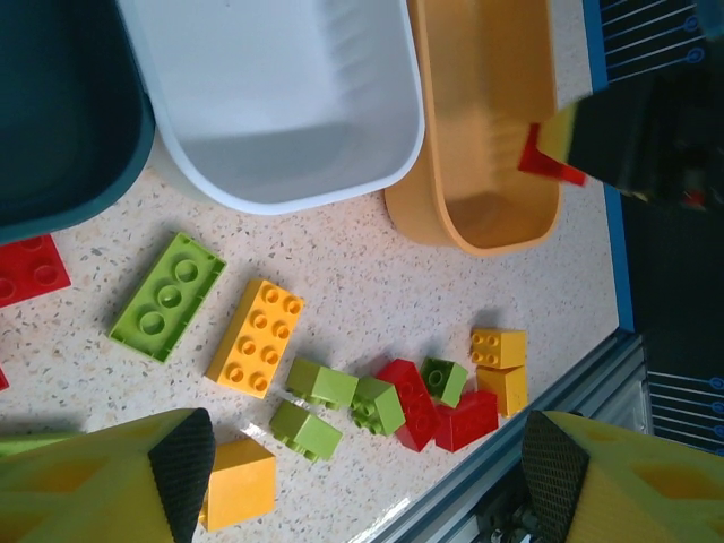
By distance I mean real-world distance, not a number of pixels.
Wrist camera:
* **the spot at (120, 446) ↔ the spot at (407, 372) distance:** 27cm
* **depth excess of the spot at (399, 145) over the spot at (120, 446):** 20cm
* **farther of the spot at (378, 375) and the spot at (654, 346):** the spot at (654, 346)
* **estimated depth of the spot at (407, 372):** 32cm
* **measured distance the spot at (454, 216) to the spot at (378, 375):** 15cm
